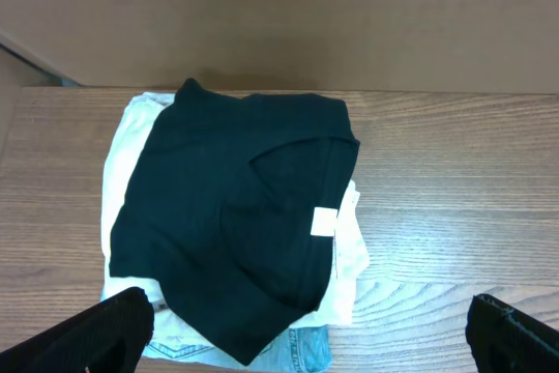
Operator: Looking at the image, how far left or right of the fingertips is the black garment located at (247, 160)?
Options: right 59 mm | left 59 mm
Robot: left 59 mm
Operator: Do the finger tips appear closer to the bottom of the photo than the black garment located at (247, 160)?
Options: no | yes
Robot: yes
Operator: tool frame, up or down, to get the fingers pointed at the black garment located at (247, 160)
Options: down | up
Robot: down
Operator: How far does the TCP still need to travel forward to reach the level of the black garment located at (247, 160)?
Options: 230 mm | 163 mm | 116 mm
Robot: 230 mm
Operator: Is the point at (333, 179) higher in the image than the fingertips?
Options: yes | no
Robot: yes
